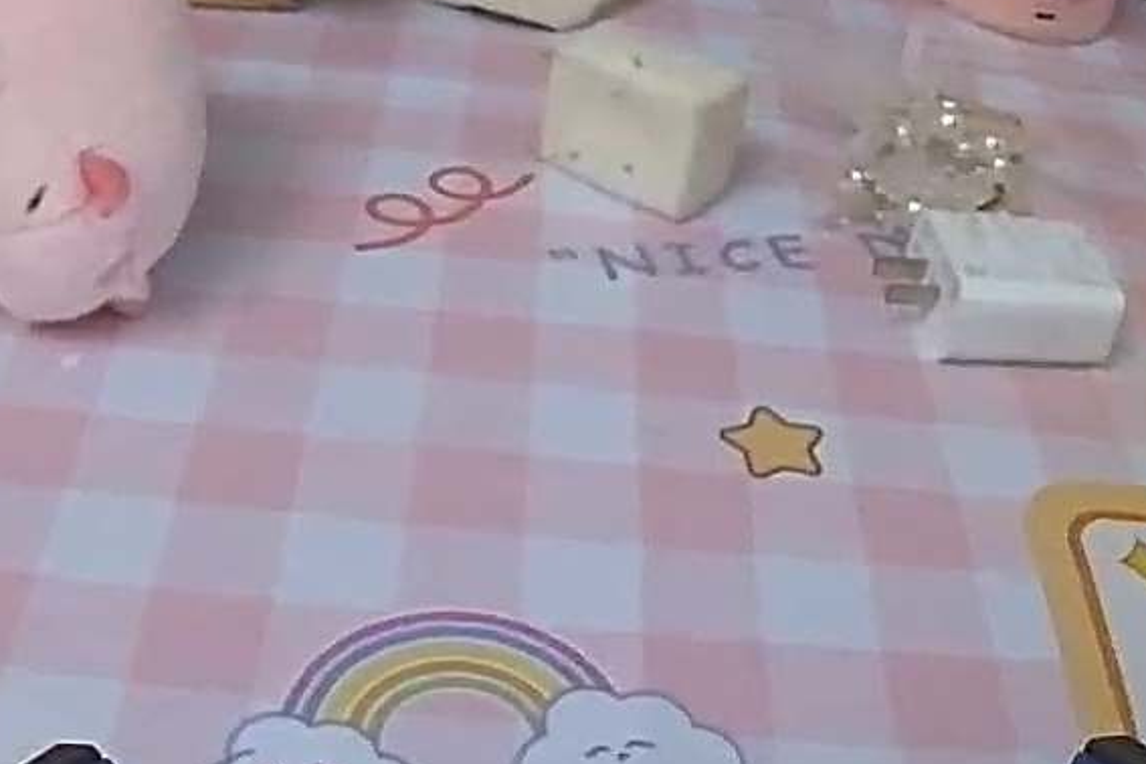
- Along the image's horizontal, which way should someone push the cream cheese-shaped block seen at (647, 122) to move it toward the pink plush pig seen at (61, 152), left or right?
= left
- Where would you grab the white charger plug seen at (1011, 294), its right or left side, to pull it out toward the nearest side edge of the image?
= right
- To put the pink plush pig seen at (61, 152) dead centre, is aiming the camera a bit more to the left the correct fix?
= yes
- Should the camera swing left or right to carry the white charger plug seen at (1011, 294) away from the centre of the view?
= left
